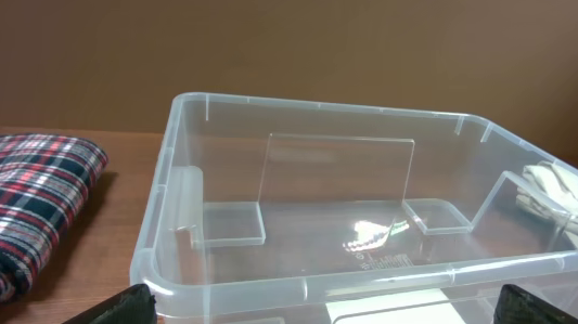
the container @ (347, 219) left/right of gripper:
right
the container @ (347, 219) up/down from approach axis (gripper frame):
down: 0.17 metres
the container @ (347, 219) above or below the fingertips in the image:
above
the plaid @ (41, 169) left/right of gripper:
left
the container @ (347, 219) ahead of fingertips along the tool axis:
0.31 metres
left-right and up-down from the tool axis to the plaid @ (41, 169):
left: 0.28 metres, down: 0.07 metres
